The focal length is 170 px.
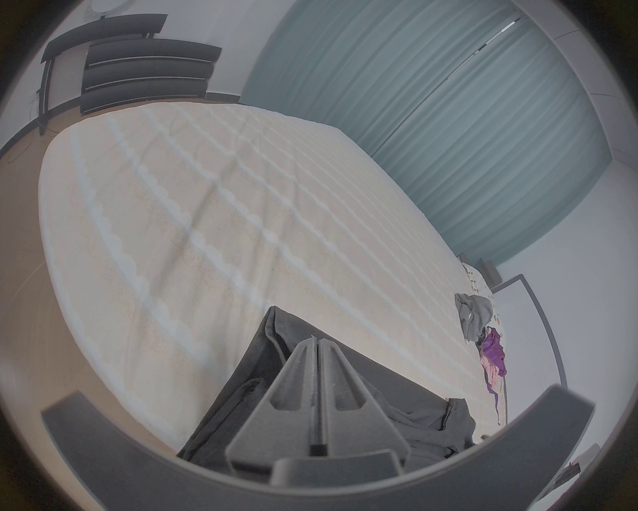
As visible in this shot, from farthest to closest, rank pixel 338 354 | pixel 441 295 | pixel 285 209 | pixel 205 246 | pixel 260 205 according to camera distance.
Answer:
pixel 441 295
pixel 285 209
pixel 260 205
pixel 205 246
pixel 338 354

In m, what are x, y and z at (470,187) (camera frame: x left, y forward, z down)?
(-1.305, 1.121, -0.589)

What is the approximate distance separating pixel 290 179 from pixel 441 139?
58.71 inches

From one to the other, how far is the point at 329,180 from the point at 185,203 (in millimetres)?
348

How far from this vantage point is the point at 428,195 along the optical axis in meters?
1.333

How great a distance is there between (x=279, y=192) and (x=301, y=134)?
40.8 centimetres

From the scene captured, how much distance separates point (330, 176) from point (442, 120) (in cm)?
136.7

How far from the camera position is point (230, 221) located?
0.200 m

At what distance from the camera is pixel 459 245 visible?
56.04 inches

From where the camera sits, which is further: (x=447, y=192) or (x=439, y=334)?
(x=447, y=192)

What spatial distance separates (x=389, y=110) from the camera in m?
1.080

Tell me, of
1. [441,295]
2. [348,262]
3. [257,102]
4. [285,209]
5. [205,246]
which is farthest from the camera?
[257,102]

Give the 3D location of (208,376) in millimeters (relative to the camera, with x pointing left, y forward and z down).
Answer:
(91, 110, 101)

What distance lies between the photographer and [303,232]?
0.268 m

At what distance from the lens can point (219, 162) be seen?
9.34 inches

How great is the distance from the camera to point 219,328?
137mm

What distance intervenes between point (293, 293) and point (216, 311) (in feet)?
0.293

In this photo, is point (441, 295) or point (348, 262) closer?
point (348, 262)

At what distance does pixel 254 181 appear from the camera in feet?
0.859

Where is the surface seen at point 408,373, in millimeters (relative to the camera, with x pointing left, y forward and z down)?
(-153, 238, 199)

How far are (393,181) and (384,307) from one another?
107.9 cm

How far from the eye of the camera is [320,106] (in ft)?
4.141

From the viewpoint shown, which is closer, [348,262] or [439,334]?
[348,262]
